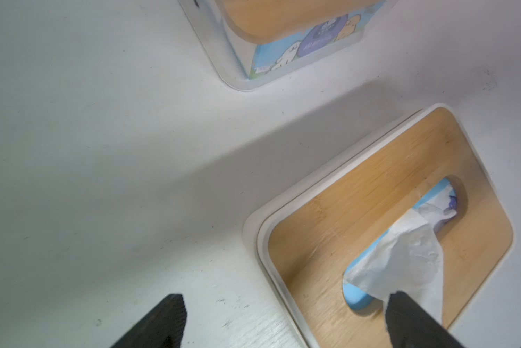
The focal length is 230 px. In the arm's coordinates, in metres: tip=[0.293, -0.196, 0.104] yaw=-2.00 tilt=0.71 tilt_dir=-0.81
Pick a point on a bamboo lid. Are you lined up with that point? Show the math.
Bamboo lid: at (355, 196)
Going straight down, the gripper lands at: (273, 286)
Error right in the picture ≈ 0.052 m
Error up in the picture ≈ 0.043 m
Picture right, in the arm's axes = (cos(yaw), sin(yaw)) = (cos(-2.00), sin(-2.00)) = (-0.416, -0.909)
Picture up, in the arm's axes = (-sin(yaw), cos(yaw)) = (0.909, -0.416)
Move = error right × picture right + error up × picture up = 0.052 × (-0.416, -0.909) + 0.043 × (0.909, -0.416) = (0.017, -0.065) m
Goal = tip + move = (0.293, -0.196) + (0.017, -0.065) = (0.310, -0.261) m
Distance to move = √(0.017² + (-0.065)²) = 0.067 m
Lined up (within 0.02 m)? 0.067 ≥ 0.02, so no
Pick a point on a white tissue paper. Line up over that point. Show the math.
White tissue paper: at (406, 254)
Going straight down, the gripper lands at: (273, 286)
Error right in the picture ≈ 0.086 m
Error up in the picture ≈ 0.011 m
Picture right, in the arm's axes = (cos(yaw), sin(yaw)) = (cos(-2.00), sin(-2.00)) = (-0.416, -0.909)
Picture up, in the arm's axes = (-sin(yaw), cos(yaw)) = (0.909, -0.416)
Move = error right × picture right + error up × picture up = 0.086 × (-0.416, -0.909) + 0.011 × (0.909, -0.416) = (-0.026, -0.083) m
Goal = tip + move = (0.293, -0.196) + (-0.026, -0.083) = (0.267, -0.279) m
Distance to move = √((-0.026)² + (-0.083)²) = 0.087 m
Lined up before moving (within 0.02 m)? 0.087 ≥ 0.02, so no
